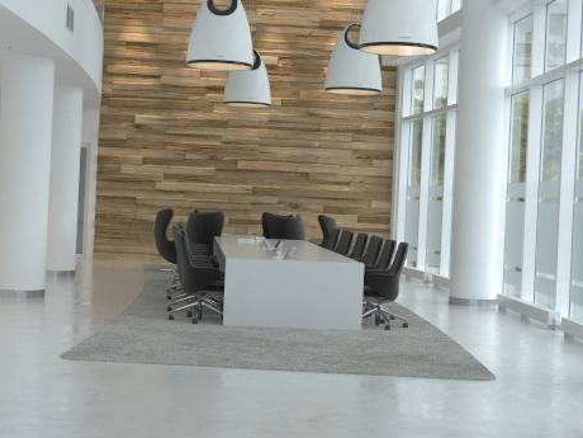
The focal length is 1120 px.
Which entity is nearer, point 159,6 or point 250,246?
point 250,246

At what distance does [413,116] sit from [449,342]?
11.3 m

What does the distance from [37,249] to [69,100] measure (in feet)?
14.2

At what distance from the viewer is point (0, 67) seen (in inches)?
630

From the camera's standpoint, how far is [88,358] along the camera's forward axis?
926cm

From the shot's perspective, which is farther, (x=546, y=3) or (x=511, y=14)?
(x=511, y=14)

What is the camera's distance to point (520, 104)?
16440 millimetres

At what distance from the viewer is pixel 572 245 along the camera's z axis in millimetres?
13788

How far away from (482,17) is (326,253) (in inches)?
172

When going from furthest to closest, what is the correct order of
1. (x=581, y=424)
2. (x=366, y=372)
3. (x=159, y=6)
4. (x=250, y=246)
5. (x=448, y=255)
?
(x=159, y=6), (x=448, y=255), (x=250, y=246), (x=366, y=372), (x=581, y=424)

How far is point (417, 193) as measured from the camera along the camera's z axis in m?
22.4

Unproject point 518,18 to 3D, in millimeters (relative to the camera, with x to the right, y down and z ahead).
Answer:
(3346, -2948, 16534)

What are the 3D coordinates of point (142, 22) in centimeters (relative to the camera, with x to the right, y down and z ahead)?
(-309, -407, 2316)

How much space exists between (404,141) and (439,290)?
16.6 ft

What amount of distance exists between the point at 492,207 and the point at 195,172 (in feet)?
28.5

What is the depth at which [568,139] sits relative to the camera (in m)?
13.8

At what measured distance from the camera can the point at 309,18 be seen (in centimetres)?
2333

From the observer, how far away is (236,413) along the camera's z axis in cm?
727

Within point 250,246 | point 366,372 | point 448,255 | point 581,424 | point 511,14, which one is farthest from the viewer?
point 448,255

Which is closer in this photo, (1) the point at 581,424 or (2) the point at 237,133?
(1) the point at 581,424

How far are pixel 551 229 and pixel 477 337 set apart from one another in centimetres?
302

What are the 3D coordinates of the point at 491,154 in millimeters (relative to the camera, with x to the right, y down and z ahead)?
(2850, -925, 16082)

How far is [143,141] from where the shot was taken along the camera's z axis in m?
23.2
